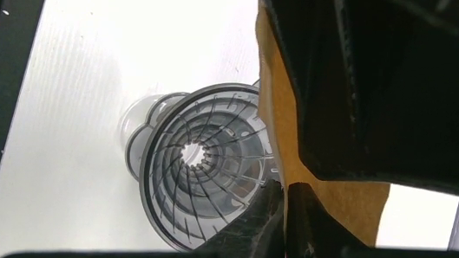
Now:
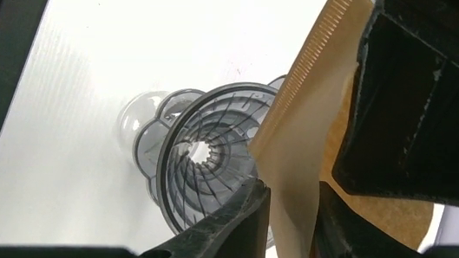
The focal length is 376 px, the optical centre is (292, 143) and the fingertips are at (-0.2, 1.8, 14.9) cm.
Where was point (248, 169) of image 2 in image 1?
[241, 169]
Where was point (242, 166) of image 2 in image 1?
[232, 166]
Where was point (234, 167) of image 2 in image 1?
[226, 167]
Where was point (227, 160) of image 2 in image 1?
[221, 161]
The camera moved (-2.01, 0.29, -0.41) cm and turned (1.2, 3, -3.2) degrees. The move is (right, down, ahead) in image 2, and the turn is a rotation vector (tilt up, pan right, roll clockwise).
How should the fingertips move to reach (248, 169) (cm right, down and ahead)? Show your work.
In image 1: (241, 169)
Lens distortion: small
Without the rotation = (241, 169) rotated by (-1.2, -3, 3.2) degrees = (219, 174)
Shift in x = 219 - 248 = -29 px
Pixels from centre = 219 - 292 = -73 px
Depth = (focal length * move right - pixels from centre * move ahead) / shift = (376 * (-2.01) - (-73) * (-0.41)) / (-29) = (-755.76 - 29.93) / (-29) = -785.69 / (-29) = 27.1 cm
Right of the camera = (x - centre x) * depth / focal length = (248 - 292) * 27.1 / 376 = -3.2 cm
Down from the camera = (y - centre y) * depth / focal length = (169 - 143) * 27.1 / 376 = 1.9 cm
Offset = (right, down, depth) - fingertips = (-3.2, 1.9, 27.1) - (-0.2, 1.8, 14.9) = (-3.0, 0.1, 12.2) cm
If I closed now, would that point be between the fingertips? no
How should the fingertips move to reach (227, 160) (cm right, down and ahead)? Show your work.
In image 1: (221, 161)
Lens distortion: small
Without the rotation = (221, 161) rotated by (-1.2, -3, 3.2) degrees = (199, 165)
Shift in x = 199 - 227 = -28 px
Pixels from centre = 199 - 292 = -93 px
Depth = (focal length * move right - pixels from centre * move ahead) / shift = (376 * (-2.01) - (-93) * (-0.41)) / (-28) = (-755.76 - 38.13) / (-28) = -793.89 / (-28) = 28.4 cm
Right of the camera = (x - centre x) * depth / focal length = (227 - 292) * 28.4 / 376 = -4.9 cm
Down from the camera = (y - centre y) * depth / focal length = (160 - 143) * 28.4 / 376 = 1.3 cm
Offset = (right, down, depth) - fingertips = (-4.9, 1.3, 28.4) - (-0.2, 1.8, 14.9) = (-4.7, -0.5, 13.5) cm
If I closed now, would that point be between the fingertips? no
